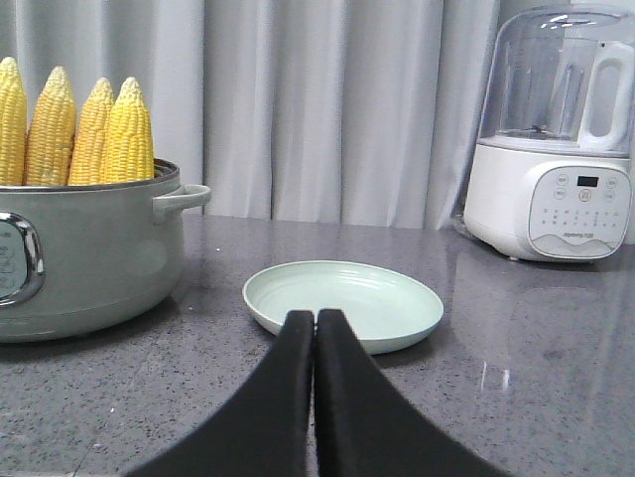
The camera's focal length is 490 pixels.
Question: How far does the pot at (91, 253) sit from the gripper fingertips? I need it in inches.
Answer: Approximately 12.8 in.

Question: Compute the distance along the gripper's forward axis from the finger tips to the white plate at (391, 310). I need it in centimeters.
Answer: Approximately 33.5 cm.

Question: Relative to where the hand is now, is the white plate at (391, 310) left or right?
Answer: Right.

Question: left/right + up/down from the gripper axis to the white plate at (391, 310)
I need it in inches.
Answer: Right: 3.2 in, down: 7.6 in.

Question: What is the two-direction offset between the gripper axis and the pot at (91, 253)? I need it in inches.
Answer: Left: 6.9 in, down: 3.6 in.

